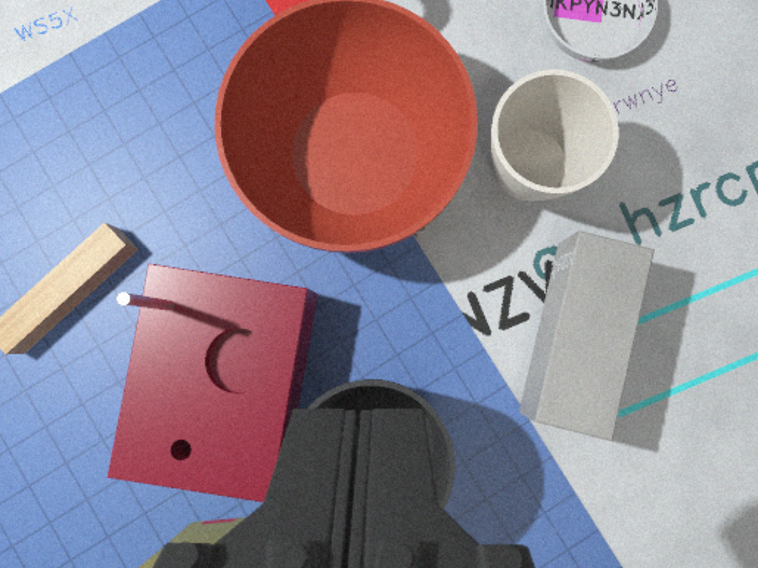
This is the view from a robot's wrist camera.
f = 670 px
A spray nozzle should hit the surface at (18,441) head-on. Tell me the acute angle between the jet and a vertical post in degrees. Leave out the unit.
0

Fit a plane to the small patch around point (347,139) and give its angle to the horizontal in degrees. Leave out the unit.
0

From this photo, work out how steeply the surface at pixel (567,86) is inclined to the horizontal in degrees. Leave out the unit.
84

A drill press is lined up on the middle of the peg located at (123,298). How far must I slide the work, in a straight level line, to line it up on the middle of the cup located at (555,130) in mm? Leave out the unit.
174

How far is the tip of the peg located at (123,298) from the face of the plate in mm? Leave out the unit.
47

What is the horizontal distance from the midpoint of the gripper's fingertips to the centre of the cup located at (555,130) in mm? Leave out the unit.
123

